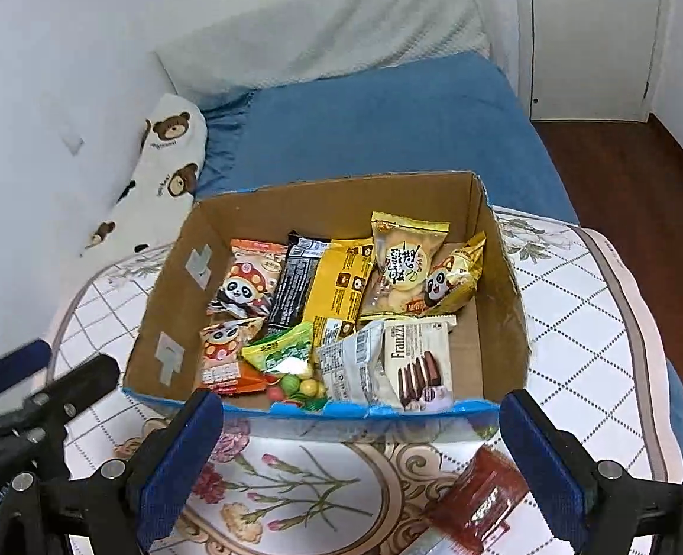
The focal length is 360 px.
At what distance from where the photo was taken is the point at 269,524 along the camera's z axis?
285 mm

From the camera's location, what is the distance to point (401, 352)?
327mm

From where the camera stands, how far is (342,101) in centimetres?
127.5

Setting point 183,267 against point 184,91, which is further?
point 184,91

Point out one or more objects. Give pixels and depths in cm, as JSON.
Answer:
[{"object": "flowered cloth", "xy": [304, 487], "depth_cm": 29.8}, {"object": "cardboard box", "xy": [505, 303], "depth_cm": 28.4}, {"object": "dark red packet", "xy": [481, 493], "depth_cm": 25.8}]

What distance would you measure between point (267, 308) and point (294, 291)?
0.043 m

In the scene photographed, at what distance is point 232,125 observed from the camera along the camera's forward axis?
138.7 centimetres

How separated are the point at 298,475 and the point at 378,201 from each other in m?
0.293

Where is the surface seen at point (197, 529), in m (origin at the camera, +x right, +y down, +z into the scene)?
(-0.155, 0.261, 0.295)

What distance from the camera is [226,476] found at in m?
0.315

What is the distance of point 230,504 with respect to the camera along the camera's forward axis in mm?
301

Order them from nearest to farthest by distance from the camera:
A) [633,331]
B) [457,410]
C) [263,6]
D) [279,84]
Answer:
[457,410], [633,331], [263,6], [279,84]

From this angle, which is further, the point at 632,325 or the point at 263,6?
the point at 263,6

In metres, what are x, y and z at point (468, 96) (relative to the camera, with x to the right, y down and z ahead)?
(0.437, -0.638, 1.118)

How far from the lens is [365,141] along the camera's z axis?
3.612 feet

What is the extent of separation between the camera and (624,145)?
138.6 centimetres

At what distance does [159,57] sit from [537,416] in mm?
1890

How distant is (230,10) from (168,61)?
1.278ft
